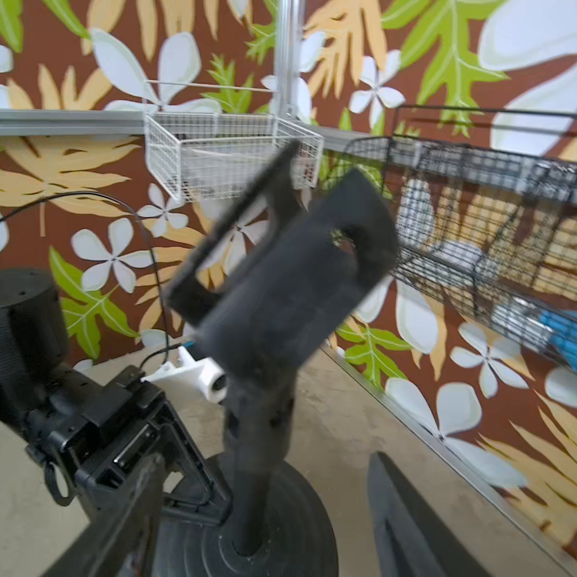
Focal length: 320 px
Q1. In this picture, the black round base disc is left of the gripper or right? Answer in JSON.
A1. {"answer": "left"}

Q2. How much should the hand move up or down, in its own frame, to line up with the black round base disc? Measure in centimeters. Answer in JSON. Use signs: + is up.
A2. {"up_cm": -12.0}

